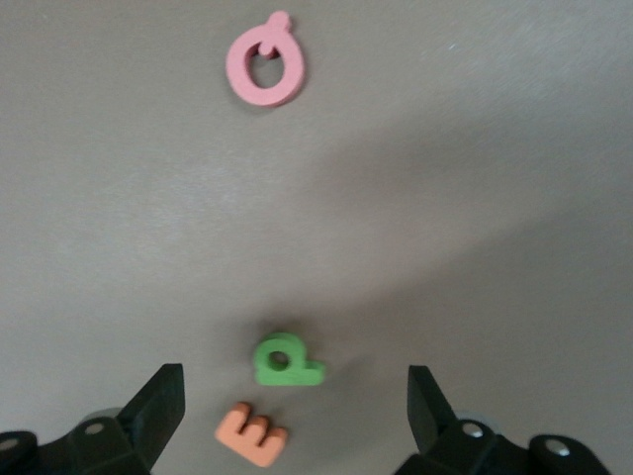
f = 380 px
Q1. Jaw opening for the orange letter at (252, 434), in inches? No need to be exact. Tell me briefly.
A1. The true width of the orange letter at (252, 434) is 1 inch.

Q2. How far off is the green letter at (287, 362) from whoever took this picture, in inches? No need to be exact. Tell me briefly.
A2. From where the picture was taken, the green letter at (287, 362) is about 7 inches away.

